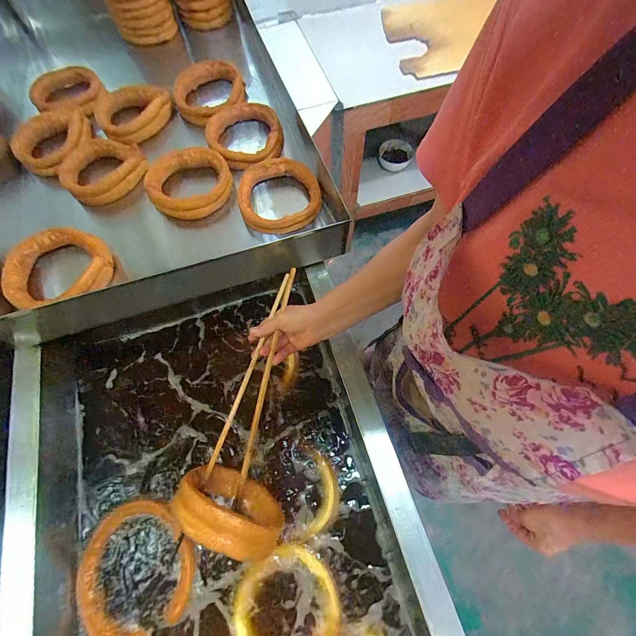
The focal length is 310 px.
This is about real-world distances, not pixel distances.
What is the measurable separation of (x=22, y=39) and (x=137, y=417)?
57.30 inches

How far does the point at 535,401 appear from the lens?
207 mm

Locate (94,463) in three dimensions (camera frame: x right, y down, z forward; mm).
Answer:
(-406, 264, 569)

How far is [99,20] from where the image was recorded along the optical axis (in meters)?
1.16

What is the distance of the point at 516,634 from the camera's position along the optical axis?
1073 millimetres

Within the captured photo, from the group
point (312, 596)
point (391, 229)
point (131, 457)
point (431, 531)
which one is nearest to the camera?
point (312, 596)

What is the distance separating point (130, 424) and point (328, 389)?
37.7 centimetres

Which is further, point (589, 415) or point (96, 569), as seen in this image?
point (96, 569)

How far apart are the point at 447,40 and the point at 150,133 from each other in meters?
1.03

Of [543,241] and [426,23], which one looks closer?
[543,241]

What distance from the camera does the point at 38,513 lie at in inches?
20.01

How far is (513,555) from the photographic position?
115.9cm

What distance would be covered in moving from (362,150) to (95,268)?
35.39 inches

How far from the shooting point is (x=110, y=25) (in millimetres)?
1188

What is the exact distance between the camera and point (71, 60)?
1.28 m

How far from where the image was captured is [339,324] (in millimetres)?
470

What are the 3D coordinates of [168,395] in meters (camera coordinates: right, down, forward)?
(-0.285, 0.149, 0.601)

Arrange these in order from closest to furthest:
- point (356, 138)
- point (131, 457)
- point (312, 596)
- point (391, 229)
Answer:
point (312, 596) → point (131, 457) → point (356, 138) → point (391, 229)

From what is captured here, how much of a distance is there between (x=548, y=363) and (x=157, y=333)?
2.184 feet

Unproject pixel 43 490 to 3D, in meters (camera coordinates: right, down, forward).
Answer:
(-0.459, 0.288, 0.526)

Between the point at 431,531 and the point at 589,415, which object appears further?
the point at 431,531

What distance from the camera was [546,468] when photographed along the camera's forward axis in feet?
0.73

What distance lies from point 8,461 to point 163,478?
0.26 m
